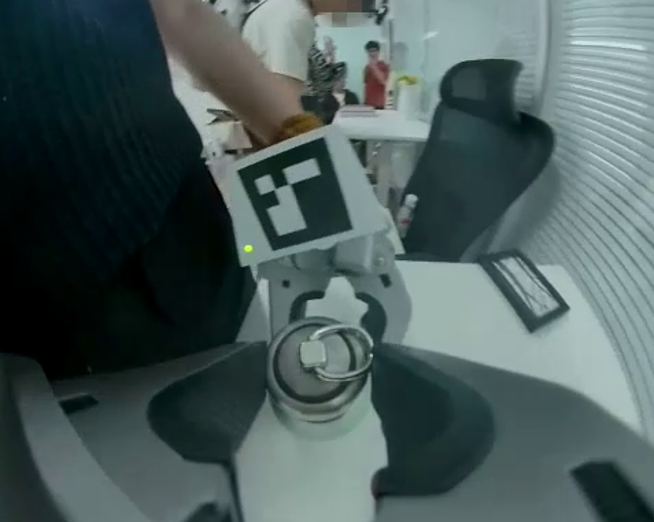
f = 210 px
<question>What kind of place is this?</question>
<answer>An office</answer>
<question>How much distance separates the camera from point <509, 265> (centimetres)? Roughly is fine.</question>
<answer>30 centimetres</answer>
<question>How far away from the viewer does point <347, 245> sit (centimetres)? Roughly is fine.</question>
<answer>12 centimetres</answer>
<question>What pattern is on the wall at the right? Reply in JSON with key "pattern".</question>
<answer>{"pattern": "horizontal stripes"}</answer>
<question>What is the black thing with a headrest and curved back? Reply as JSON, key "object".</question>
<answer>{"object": "office chair"}</answer>
